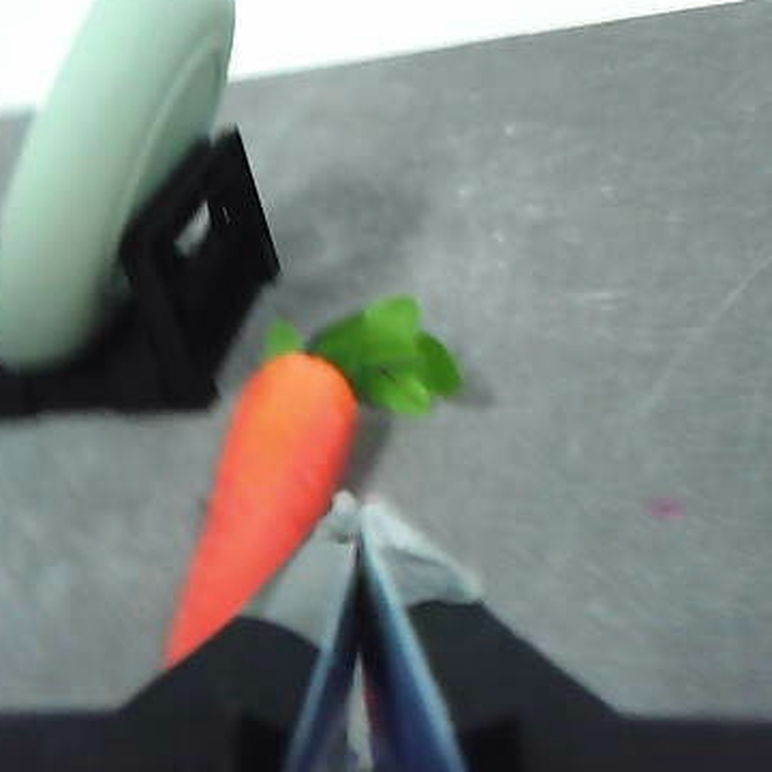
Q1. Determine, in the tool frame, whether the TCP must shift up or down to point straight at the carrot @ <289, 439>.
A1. down

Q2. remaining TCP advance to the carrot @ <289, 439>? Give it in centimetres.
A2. 17.0 centimetres

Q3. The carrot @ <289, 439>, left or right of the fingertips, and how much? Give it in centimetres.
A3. 2.3 centimetres left

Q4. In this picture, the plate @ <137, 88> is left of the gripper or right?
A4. left

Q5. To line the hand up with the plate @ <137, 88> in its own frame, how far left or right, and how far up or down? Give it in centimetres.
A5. 7.6 centimetres left, 3.3 centimetres up

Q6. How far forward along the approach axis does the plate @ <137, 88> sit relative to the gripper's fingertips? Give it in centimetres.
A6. 22.7 centimetres

